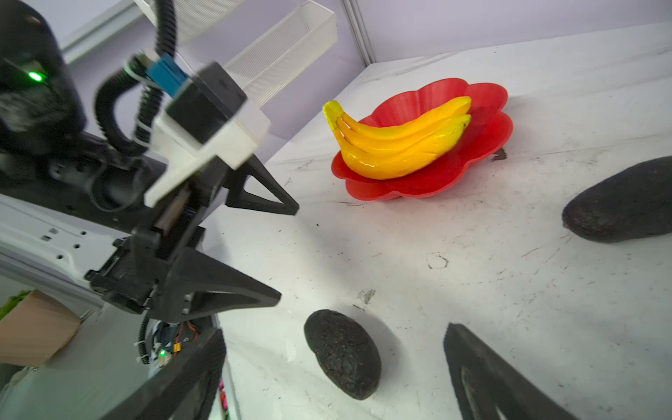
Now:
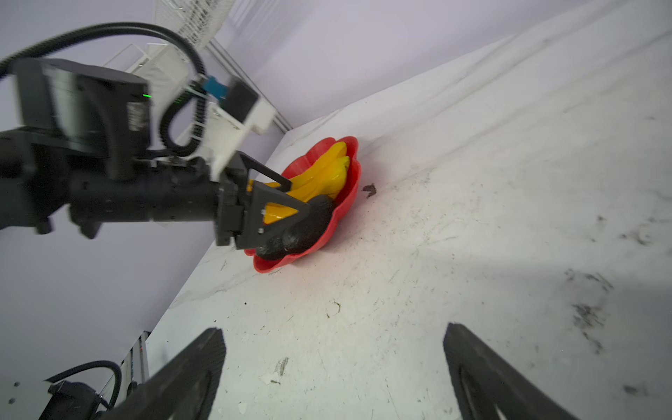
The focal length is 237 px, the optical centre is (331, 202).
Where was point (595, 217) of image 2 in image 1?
out of view
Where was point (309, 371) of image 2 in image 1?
[403, 310]
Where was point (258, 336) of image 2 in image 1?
[335, 259]
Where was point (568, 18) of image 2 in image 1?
out of view
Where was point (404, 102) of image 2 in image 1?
[559, 62]
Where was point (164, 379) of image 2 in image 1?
on the gripper
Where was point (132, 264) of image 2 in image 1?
hidden
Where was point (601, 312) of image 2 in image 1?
out of view
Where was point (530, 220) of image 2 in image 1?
out of view
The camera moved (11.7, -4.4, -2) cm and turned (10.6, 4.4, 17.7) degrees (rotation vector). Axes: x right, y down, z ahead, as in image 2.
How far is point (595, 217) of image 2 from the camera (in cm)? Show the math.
In image 1: out of view, so can't triangulate
Depth ~ 17.6 cm
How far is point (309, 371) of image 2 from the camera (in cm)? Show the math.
In image 1: (403, 310)
Lens distortion: small, but non-square pixels can throw off triangulation
Depth ~ 25.4 cm
